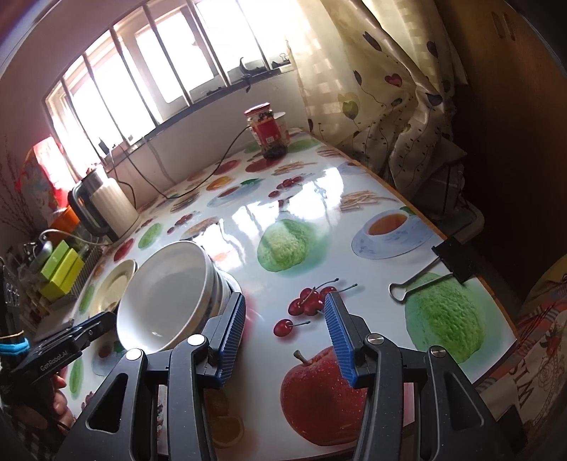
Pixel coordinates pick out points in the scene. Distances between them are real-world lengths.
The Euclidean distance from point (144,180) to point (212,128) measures 0.33 meters.
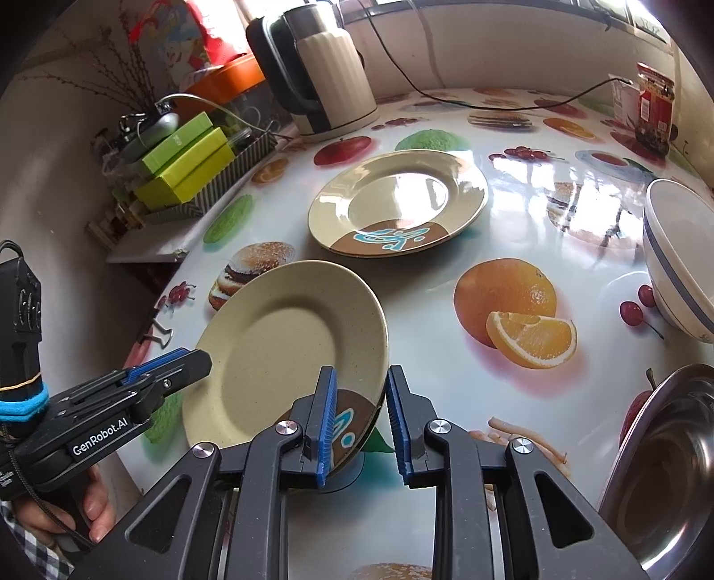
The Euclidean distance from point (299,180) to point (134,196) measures 0.63 meters.
